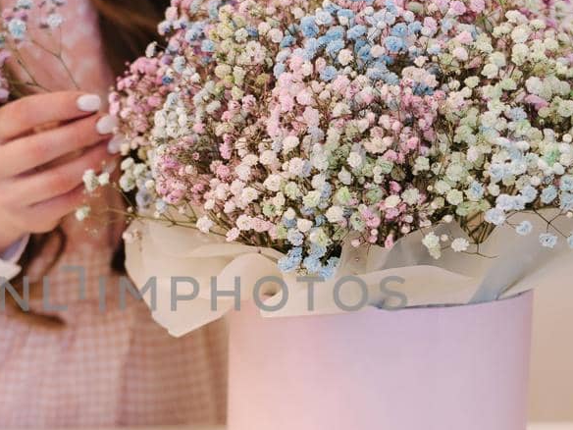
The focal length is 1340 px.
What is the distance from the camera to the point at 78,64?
4.79 feet

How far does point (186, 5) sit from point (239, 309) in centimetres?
23

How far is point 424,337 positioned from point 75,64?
0.66m

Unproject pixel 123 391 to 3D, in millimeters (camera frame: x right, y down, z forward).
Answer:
(-186, 201, 1513)

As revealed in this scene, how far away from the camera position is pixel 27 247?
4.70 ft

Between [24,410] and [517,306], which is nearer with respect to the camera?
[517,306]

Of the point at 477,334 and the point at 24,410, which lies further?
the point at 24,410

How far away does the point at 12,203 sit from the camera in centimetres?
119

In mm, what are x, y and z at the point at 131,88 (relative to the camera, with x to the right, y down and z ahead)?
(-121, -98, 1045)

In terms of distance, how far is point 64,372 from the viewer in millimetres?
1479

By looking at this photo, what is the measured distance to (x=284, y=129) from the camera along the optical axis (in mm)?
878

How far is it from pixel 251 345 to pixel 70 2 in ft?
2.07

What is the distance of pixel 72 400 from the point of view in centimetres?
148

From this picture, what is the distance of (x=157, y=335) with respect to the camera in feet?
4.99

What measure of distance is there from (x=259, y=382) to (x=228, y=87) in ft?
0.72

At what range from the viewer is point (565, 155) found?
86 cm

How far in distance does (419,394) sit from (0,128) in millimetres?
451

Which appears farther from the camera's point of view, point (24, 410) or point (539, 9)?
point (24, 410)

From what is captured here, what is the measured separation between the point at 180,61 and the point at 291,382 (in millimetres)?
244

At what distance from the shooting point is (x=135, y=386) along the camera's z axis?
4.98 feet

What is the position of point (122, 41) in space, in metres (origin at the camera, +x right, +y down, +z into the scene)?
(-0.18, -0.19, 1.46)
